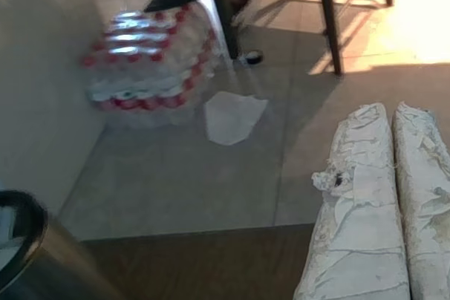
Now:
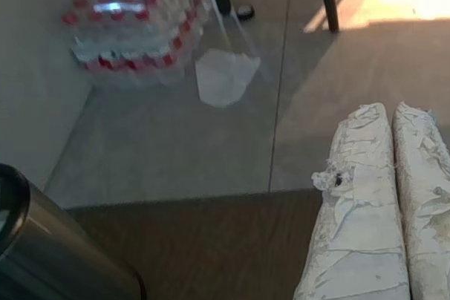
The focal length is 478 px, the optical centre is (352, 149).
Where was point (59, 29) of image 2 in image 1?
[76, 70]
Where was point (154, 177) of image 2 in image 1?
[162, 212]
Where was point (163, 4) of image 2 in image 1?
[176, 47]
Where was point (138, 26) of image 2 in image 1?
[152, 67]
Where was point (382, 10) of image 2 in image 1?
[385, 56]
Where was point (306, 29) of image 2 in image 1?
[311, 72]
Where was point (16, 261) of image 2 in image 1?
[28, 285]
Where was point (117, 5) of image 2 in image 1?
[132, 48]
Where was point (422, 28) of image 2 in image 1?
[423, 72]
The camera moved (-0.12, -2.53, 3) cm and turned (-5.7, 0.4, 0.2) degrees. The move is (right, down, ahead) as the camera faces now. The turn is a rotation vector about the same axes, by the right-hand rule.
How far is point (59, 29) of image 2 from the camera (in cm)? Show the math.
Match in image 1: (76, 70)
Lens distortion: too large to triangulate
Estimated depth ≈ 112.6 cm
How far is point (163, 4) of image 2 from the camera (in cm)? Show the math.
Match in image 1: (176, 47)
Lens distortion: small
With the camera's turn undone = (176, 47) rotated by (5.7, -0.4, -0.2) degrees = (167, -4)
Shift in y = -4 - 4 = -8 px, too small to triangulate
Estimated depth ≈ 115.3 cm
